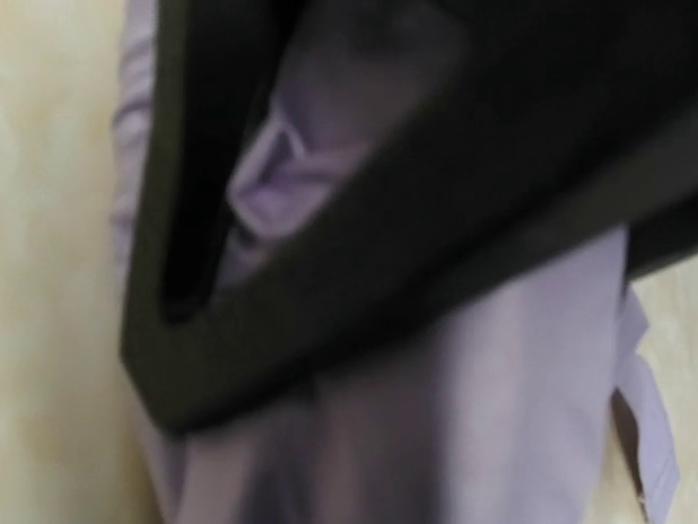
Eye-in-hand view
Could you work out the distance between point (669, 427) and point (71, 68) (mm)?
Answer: roughly 233 mm
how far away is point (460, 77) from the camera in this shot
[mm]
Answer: Estimated at 37 mm.
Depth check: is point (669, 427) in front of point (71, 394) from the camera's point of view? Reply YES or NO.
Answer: NO
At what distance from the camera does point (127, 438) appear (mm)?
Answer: About 94 mm from the camera.
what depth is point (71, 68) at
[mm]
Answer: Its depth is about 92 mm.
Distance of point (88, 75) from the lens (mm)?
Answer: Maybe 93 mm.
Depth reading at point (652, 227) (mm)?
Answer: I'd say 70 mm.
